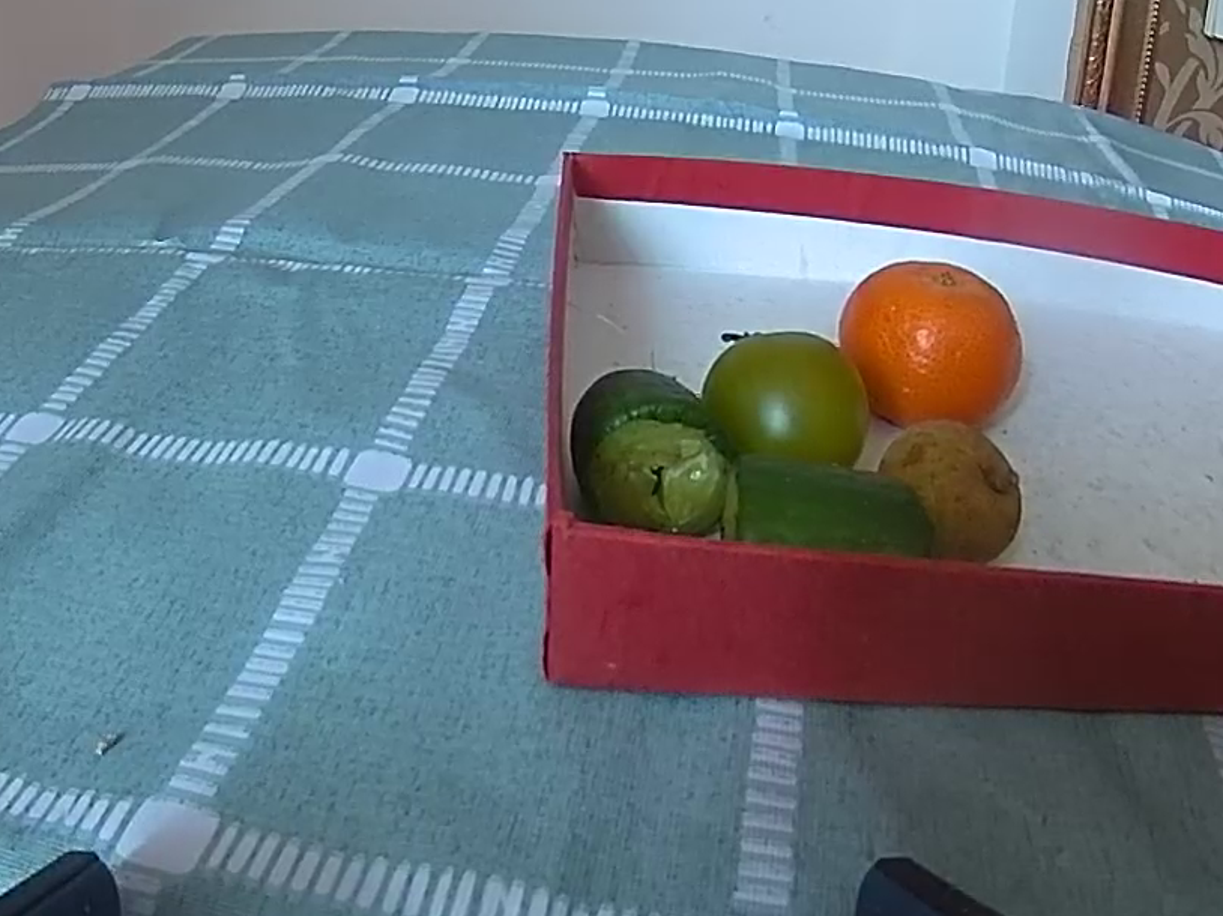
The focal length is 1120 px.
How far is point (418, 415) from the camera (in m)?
0.260
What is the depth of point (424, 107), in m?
0.478
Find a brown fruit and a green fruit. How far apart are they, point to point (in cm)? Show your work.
Brown fruit: pixel (950, 463), depth ≈ 19.7 cm
Green fruit: pixel (783, 395), depth ≈ 21.0 cm
Offset across the image ≈ 3.3 cm
Depth offset = 21.0 − 19.7 = 1.3 cm
Straight-line distance = √(offset across the image² + depth offset²) = √(3.3² + 1.3²) = 3.5 cm
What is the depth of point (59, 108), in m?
0.507
